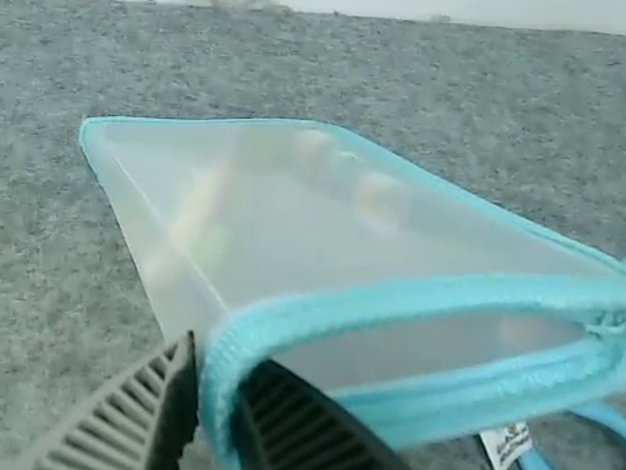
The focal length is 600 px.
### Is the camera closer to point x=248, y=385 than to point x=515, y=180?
Yes.

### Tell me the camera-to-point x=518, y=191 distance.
32.0cm.

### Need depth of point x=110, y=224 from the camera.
25.3cm.

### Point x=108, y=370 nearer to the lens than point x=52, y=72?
Yes.

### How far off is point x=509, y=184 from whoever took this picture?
32.2cm.

